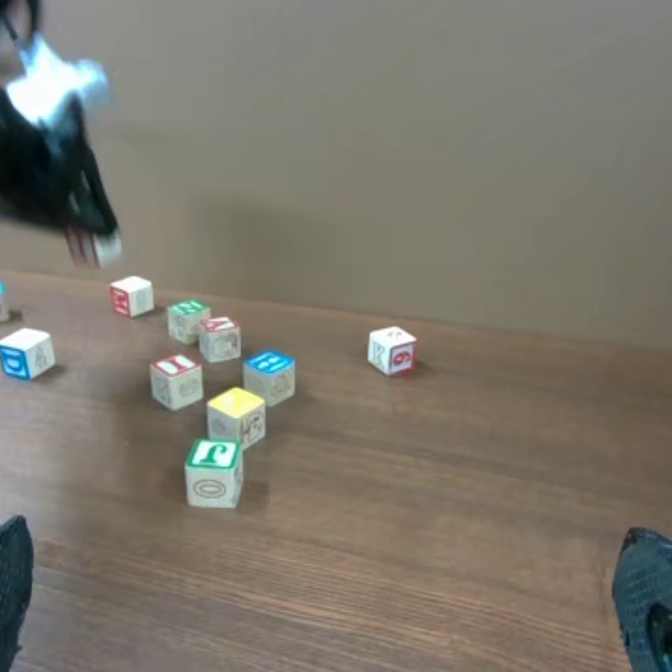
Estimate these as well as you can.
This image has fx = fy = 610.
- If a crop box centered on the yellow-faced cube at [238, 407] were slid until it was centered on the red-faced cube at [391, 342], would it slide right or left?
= right
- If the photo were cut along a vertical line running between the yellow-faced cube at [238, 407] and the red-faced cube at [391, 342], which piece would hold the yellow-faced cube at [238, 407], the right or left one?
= left
